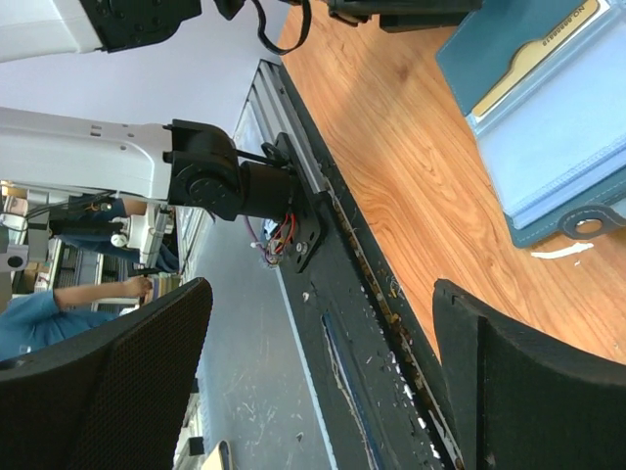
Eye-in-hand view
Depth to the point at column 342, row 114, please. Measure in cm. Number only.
44.2
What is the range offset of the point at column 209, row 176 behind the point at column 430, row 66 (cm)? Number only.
9.8
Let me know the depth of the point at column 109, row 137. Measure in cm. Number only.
39.6
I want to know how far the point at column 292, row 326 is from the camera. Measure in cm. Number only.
47.5
